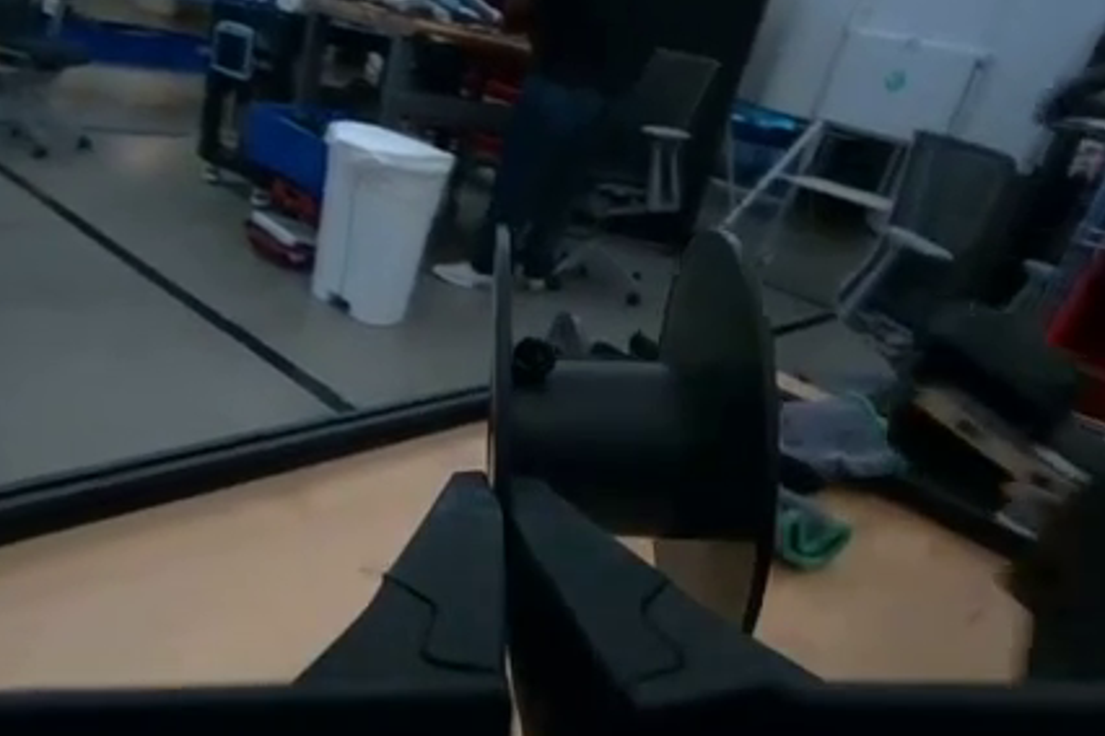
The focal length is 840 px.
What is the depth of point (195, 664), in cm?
32.8
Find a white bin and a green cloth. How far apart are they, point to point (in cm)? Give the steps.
White bin: pixel (387, 169), depth ≈ 261.9 cm
Green cloth: pixel (813, 535), depth ≈ 49.4 cm
Offset across the image ≈ 82.4 cm
Depth offset = 261.9 - 49.4 = 212.5 cm
Straight-line distance = √(offset across the image² + depth offset²) = √(82.4² + 212.5²) = 227.9 cm
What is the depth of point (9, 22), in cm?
374.9
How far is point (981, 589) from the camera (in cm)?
52.3
